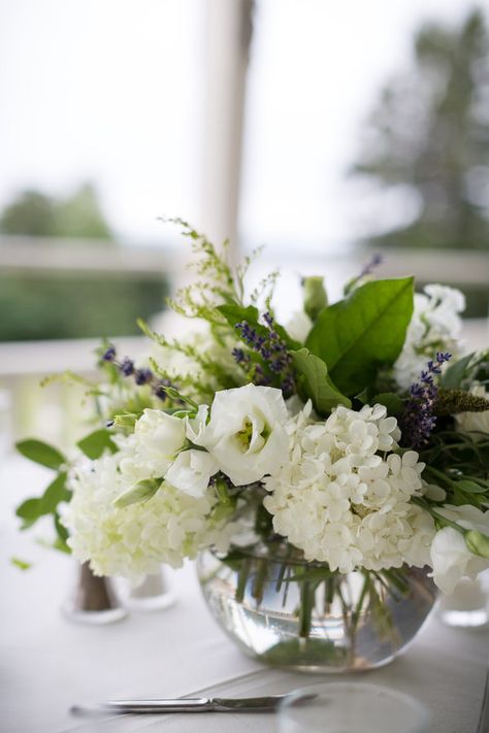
Query: Depth reading at the small glass holder @ (93, 600)?
(A) 389.7 centimetres
(B) 781.6 centimetres
(C) 194.4 centimetres
(D) 96.9 centimetres
Result: D
Query: need distance the purple lavender sprig @ (422, 404) to the silver knife @ (185, 705)
(A) 49.8 centimetres
(B) 82.5 centimetres
(C) 30.0 centimetres
(D) 136.7 centimetres
Result: C
Query: How far back from the lens is point (238, 544)?
(A) 86.8 centimetres
(B) 125.3 centimetres
Result: A
Query: Give me the range from the camera to the purple lavender sprig @ (422, 404).
(A) 77.0 centimetres
(B) 141.2 centimetres
Result: A
